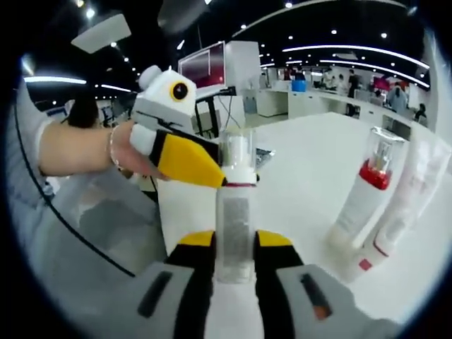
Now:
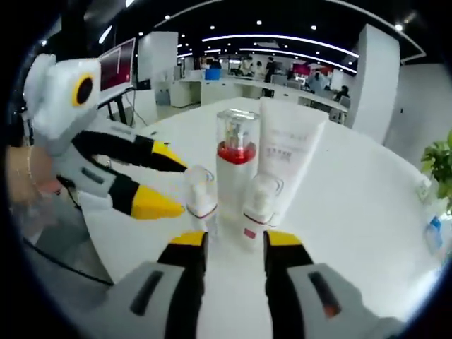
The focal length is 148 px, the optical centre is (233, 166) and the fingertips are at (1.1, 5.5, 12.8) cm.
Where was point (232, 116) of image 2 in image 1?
[381, 137]
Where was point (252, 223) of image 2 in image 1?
[377, 253]
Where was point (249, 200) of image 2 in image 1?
[385, 228]
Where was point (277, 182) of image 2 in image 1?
[411, 213]
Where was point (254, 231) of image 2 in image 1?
[373, 262]
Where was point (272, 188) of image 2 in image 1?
[408, 218]
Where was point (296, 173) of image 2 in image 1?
[422, 204]
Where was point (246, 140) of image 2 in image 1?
[389, 164]
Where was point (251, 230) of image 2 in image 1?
[369, 261]
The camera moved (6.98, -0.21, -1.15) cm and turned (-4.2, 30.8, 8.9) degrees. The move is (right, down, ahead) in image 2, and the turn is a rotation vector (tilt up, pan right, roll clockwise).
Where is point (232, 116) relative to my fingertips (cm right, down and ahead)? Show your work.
In image 1: (381, 137)
Lens distortion: too large to triangulate
Depth ≈ 14.4 cm
Right of the camera = (x - centre x) * depth / focal length = (232 - 233) * 14.4 / 148 = -0.1 cm
Down from the camera = (y - centre y) * depth / focal length = (116 - 166) * 14.4 / 148 = -4.9 cm
Offset = (right, down, depth) - fingertips = (-0.1, -4.9, 14.4) - (1.1, 5.5, 12.8) = (-1.2, -10.4, 1.6) cm
Between the fingers? no
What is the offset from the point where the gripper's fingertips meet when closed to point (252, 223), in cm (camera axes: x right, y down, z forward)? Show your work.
In image 1: (377, 253)
Lens distortion: too large to triangulate
Depth ≈ 14.7 cm
Right of the camera ≈ 2.0 cm
Down from the camera ≈ 6.0 cm
Offset = (right, down, depth) - fingertips = (2.0, 6.0, 14.7) - (1.1, 5.5, 12.8) = (0.9, 0.5, 1.9) cm
Between the fingers? no
